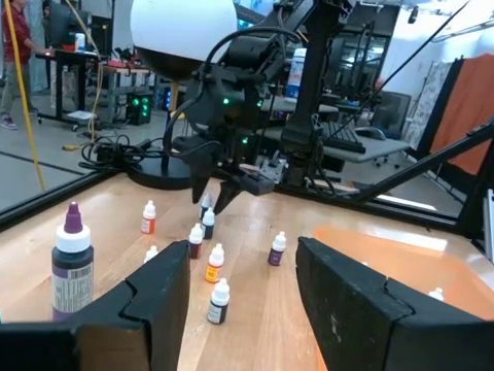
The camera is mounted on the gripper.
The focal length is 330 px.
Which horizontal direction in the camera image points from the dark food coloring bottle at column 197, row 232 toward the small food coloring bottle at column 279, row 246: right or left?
right
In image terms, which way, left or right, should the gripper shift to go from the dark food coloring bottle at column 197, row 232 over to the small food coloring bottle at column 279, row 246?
right
